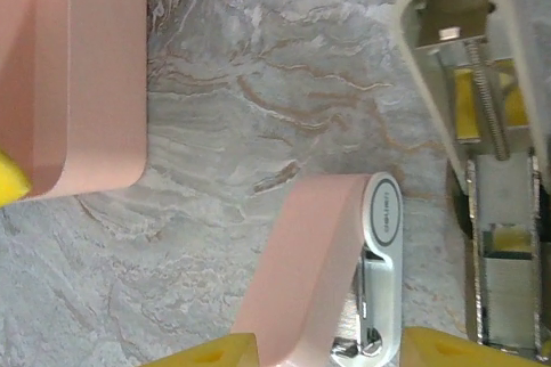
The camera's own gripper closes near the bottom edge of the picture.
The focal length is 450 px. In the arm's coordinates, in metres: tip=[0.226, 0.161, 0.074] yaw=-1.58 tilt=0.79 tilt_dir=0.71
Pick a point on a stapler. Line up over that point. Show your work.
Stapler: at (323, 285)
Spot straight below the gripper: (432, 310)
Offset right in the picture ≈ -0.012 m
Offset up in the picture ≈ 0.012 m
Picture right, in the arm's axes = (cos(yaw), sin(yaw)) = (cos(-1.58), sin(-1.58)) = (-0.009, -1.000)
Picture up, in the arm's axes = (-sin(yaw), cos(yaw)) = (1.000, -0.009)
Move = offset right × picture right + offset up × picture up = -0.012 × (-0.009, -1.000) + 0.012 × (1.000, -0.009) = (0.012, 0.012) m
Goal = tip + move = (0.226, 0.161) + (0.012, 0.012) = (0.238, 0.173) m
Length of the move = √(0.012² + 0.012²) = 0.017 m
Lined up before moving (within 0.02 m)? 0.017 < 0.02, so yes
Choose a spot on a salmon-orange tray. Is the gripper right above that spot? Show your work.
Salmon-orange tray: at (83, 46)
Spot straight below the gripper: (432, 310)
Offset right in the picture ≈ -0.135 m
Offset up in the picture ≈ 0.109 m
Picture right, in the arm's axes = (cos(yaw), sin(yaw)) = (cos(-1.58), sin(-1.58)) = (-0.009, -1.000)
Picture up, in the arm's axes = (-sin(yaw), cos(yaw)) = (1.000, -0.009)
Move = offset right × picture right + offset up × picture up = -0.135 × (-0.009, -1.000) + 0.109 × (1.000, -0.009) = (0.110, 0.134) m
Goal = tip + move = (0.226, 0.161) + (0.110, 0.134) = (0.336, 0.295) m
Length of the move = √(0.110² + 0.134²) = 0.173 m
Lined up (within 0.02 m)? 0.173 ≥ 0.02, so no
